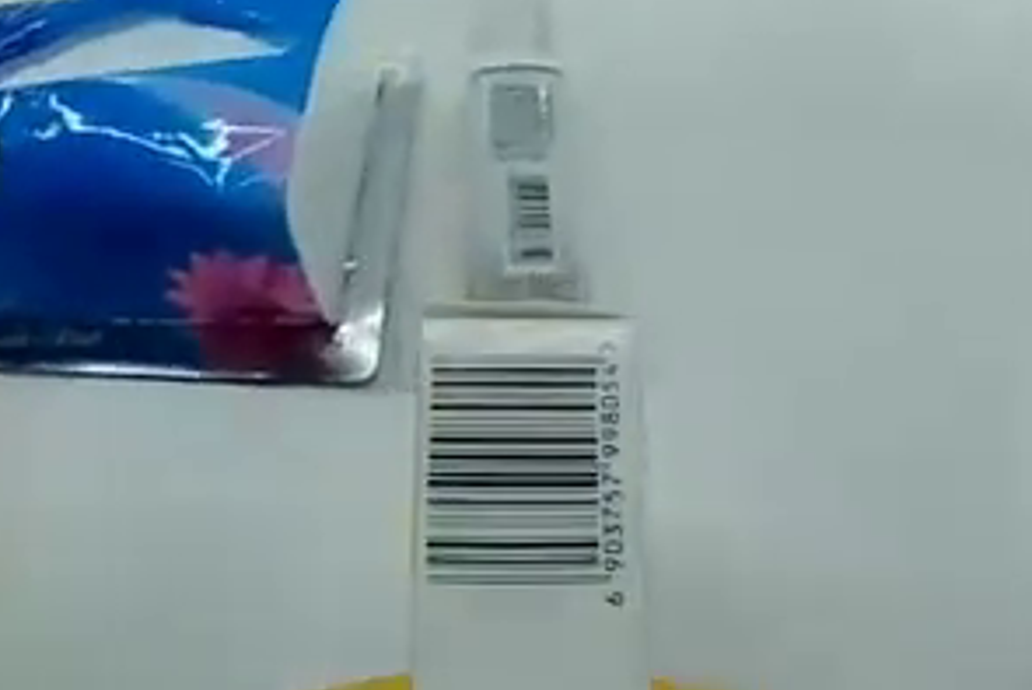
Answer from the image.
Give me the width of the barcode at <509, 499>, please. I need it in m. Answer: 0.019 meters, roughly.
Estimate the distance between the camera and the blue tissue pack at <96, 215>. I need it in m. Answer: Roughly 0.144 meters from the viewpoint.
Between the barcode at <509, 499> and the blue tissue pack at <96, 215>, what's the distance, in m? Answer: It's about 0.122 meters.
